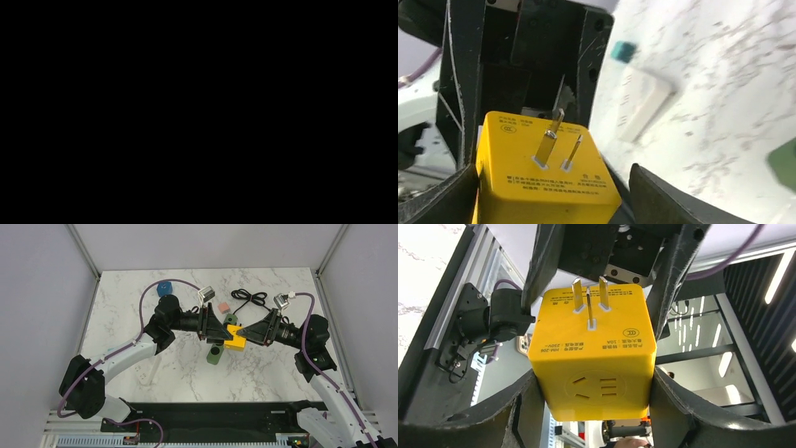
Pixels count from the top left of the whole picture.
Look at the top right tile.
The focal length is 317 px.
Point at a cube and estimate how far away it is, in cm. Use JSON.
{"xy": [538, 193], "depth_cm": 12.8}
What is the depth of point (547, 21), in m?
0.205
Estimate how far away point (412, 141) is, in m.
0.500
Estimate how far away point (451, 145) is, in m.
0.202
